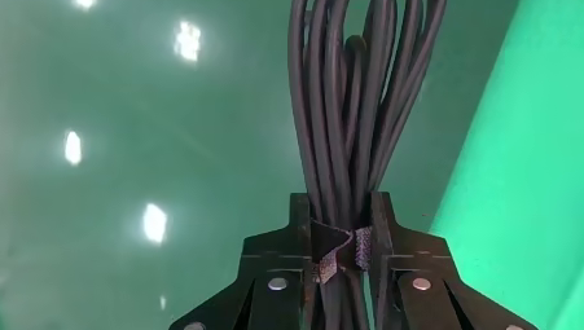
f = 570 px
Input: Next: the point at x=294, y=250 or the point at x=277, y=38, which is closer to the camera?
Output: The point at x=294, y=250.
Input: Next: the point at x=311, y=121 or the point at x=418, y=309, which is closer to the camera?
Output: The point at x=418, y=309.
Input: Next: the point at x=500, y=258 or the point at x=219, y=254, which is closer to the camera?
Output: The point at x=500, y=258.
Input: Can you tell if the point at x=64, y=135 is more than 200 centimeters away from the camera? Reply YES or NO.
Output: NO.
Input: how far the point at x=64, y=135 from the point at x=418, y=309
In centimeters, please.
Output: 84.3 centimeters.
